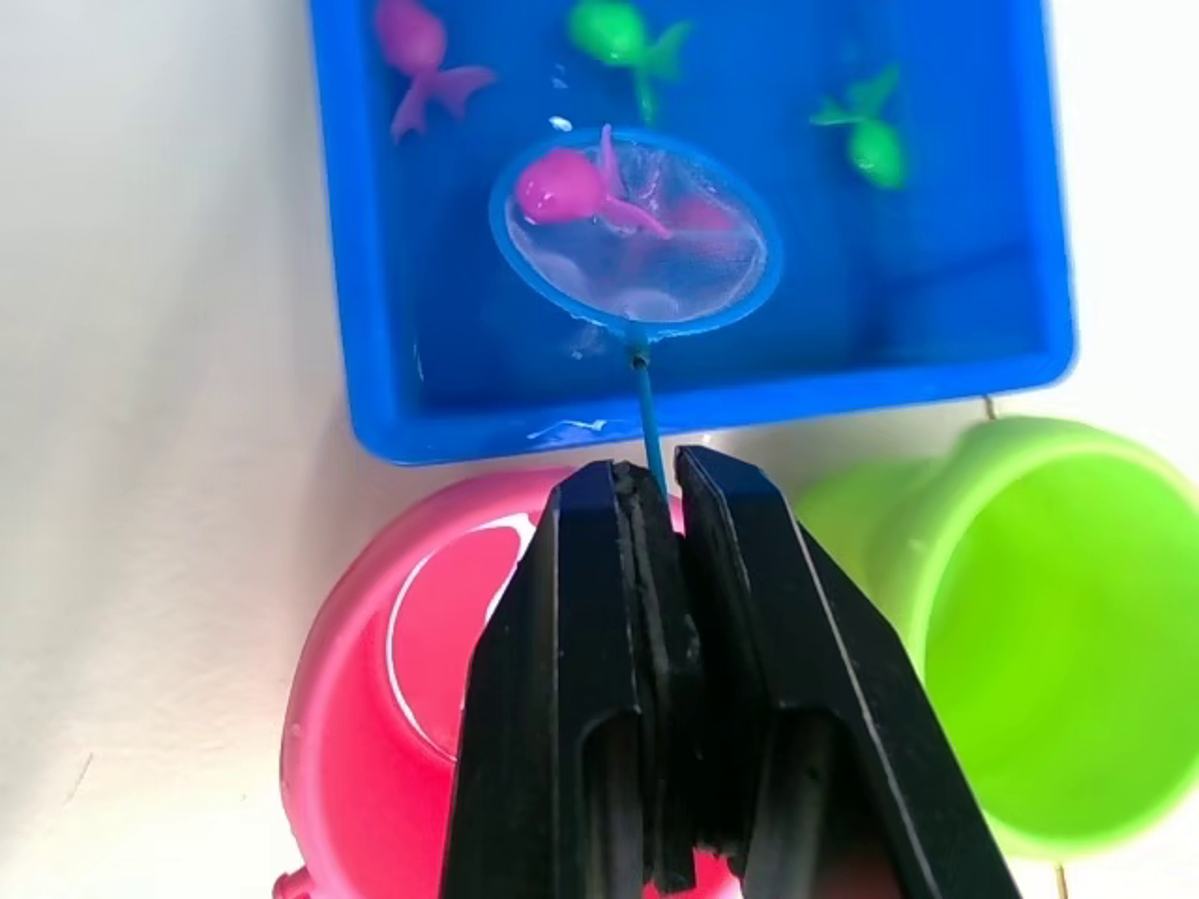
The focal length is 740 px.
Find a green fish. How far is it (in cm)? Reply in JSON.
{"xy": [630, 40], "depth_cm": 22.4}
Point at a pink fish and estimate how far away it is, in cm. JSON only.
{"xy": [561, 190], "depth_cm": 18.4}
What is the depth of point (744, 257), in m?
0.182
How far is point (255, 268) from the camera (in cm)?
21.5
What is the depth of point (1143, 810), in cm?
18.3
